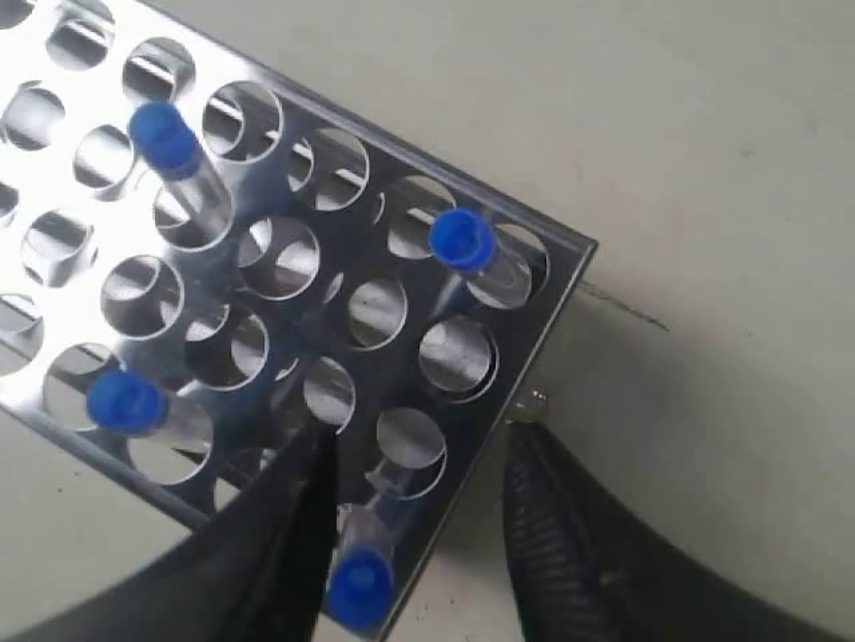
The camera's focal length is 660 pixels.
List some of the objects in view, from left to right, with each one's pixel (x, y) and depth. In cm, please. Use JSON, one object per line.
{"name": "blue capped vial", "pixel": [124, 403], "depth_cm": 13.1}
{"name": "blue capped vial", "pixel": [159, 133], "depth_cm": 14.0}
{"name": "blue capped vial", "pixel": [460, 238], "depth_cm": 13.2}

